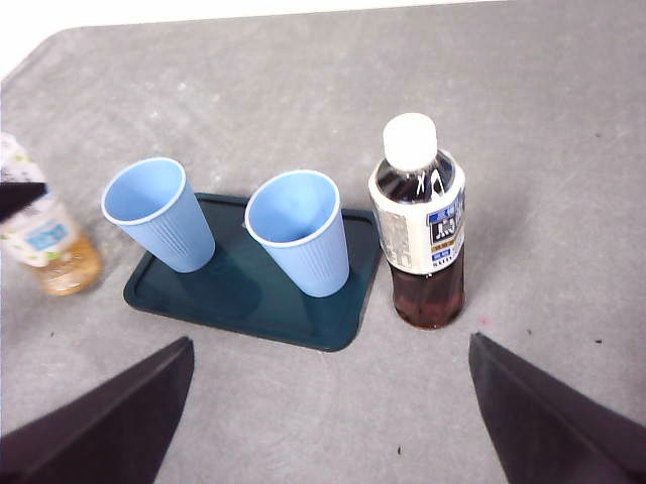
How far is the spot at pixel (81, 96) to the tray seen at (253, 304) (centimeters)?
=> Approx. 55.4 centimetres
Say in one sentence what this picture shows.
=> Two light blue cups sit on a dark green tray, with a bottle of dark liquid to the right and another bottle of amber liquid at the left edge.
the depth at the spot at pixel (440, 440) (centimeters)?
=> Approx. 35.8 centimetres
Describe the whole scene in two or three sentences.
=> A dark tray holding two light blue ribbed cups lies on a grey surface. To its right stands a white-capped bottle of dark liquid, and a blurry bottle of amber liquid is partly in view at the left edge, next to a dark object. Two dark gripper fingers reach in from the bottom of the view.
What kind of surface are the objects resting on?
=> A plain grey, flat surface
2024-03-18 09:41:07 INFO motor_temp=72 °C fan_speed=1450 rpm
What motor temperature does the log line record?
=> The log line records a motor temperature of 72 °C.
